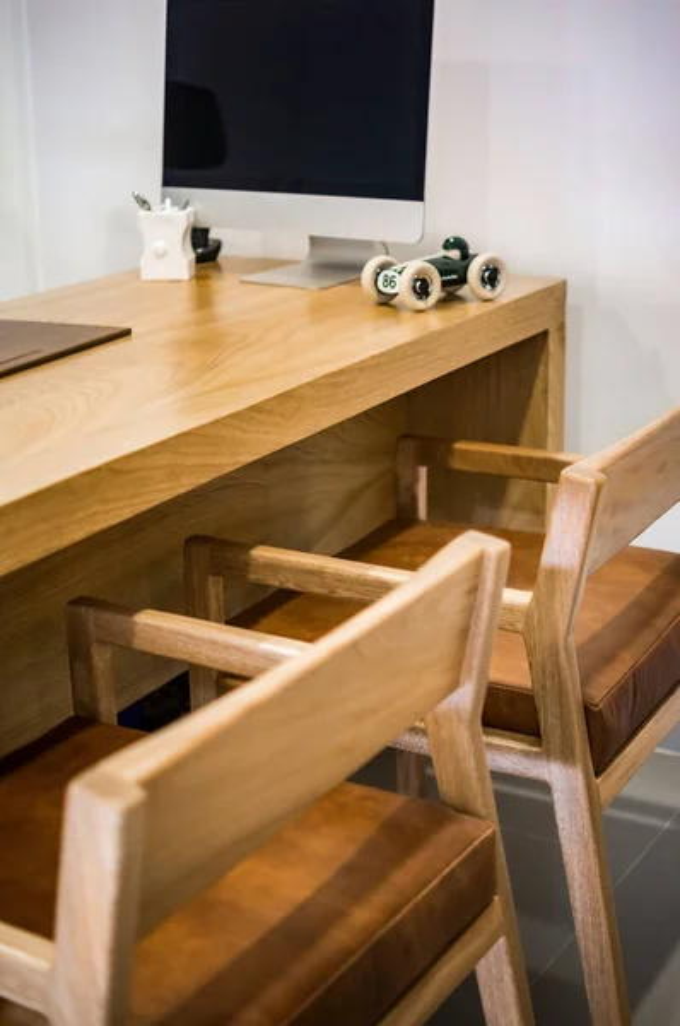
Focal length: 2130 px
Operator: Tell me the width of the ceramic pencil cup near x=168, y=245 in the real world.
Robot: Somewhere near 6.2 centimetres.
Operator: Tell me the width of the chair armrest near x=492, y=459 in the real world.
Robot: Somewhere near 3.8 centimetres.
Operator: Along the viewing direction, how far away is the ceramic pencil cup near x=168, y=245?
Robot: The camera is 284.9 centimetres from the ceramic pencil cup near x=168, y=245.
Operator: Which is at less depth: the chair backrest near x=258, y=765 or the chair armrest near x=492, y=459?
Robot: I'd say the chair backrest.
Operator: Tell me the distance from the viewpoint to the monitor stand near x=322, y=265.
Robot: Its depth is about 289.6 centimetres.
